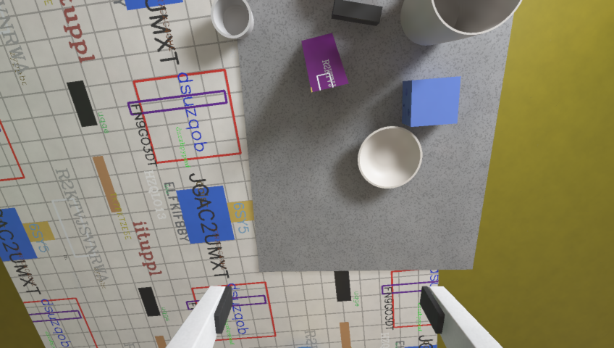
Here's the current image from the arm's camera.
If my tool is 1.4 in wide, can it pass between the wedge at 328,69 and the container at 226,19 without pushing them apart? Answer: yes
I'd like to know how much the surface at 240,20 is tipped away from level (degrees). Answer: 0
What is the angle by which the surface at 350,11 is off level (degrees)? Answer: 0
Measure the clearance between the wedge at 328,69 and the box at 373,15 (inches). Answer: 0.7
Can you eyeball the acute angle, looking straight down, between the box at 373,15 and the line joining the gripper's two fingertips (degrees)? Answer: 9
